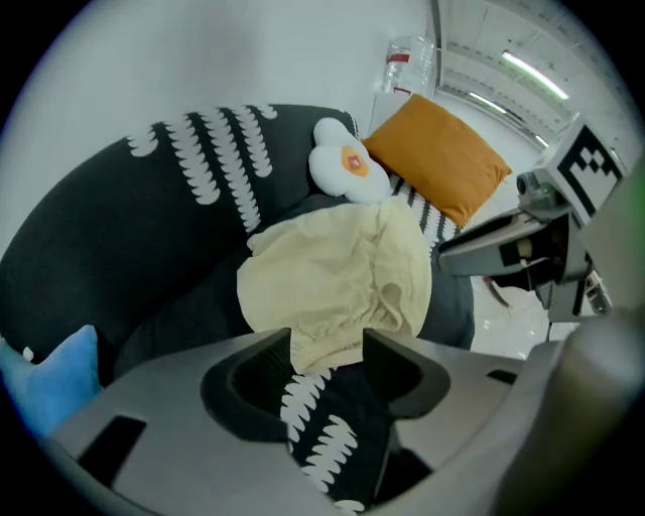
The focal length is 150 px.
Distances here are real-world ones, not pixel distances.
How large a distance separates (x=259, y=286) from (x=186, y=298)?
6.05 inches

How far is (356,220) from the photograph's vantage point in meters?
0.321

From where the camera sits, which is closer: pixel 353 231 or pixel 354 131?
pixel 353 231

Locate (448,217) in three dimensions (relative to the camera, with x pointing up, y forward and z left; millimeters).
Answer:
(141, 447, -442)

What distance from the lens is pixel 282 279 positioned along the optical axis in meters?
0.238

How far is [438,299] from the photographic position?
0.847 feet

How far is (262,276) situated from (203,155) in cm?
23.9

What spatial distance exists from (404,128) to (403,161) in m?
0.143

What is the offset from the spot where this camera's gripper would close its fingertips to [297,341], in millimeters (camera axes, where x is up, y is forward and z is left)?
(-62, 79, 45)

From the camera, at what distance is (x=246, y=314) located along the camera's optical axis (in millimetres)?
204

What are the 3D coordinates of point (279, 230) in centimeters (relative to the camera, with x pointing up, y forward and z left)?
(4.9, 27.4, 8.5)

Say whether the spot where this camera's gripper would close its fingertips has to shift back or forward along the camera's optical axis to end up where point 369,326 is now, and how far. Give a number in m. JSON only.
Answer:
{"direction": "forward", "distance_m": 0.094}

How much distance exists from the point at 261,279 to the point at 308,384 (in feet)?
0.557

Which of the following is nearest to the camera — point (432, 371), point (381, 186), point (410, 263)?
point (432, 371)

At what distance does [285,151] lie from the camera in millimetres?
324

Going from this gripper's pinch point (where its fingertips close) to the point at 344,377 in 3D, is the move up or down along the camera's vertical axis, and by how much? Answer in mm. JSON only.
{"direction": "down", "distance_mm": 112}

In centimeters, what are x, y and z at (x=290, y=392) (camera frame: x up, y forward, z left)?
(-17.6, 15.5, 4.4)

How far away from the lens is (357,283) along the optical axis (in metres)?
0.237

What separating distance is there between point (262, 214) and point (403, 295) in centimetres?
34.3

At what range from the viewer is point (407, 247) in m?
0.294

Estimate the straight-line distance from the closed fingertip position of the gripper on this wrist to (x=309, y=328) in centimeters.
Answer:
10.5

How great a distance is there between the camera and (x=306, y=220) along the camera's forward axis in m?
0.307

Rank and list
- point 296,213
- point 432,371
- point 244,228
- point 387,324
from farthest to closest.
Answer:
1. point 296,213
2. point 244,228
3. point 387,324
4. point 432,371

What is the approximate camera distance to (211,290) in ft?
0.782

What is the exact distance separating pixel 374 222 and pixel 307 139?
300 mm

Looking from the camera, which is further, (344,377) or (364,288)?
(364,288)

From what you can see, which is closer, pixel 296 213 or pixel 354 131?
pixel 296 213
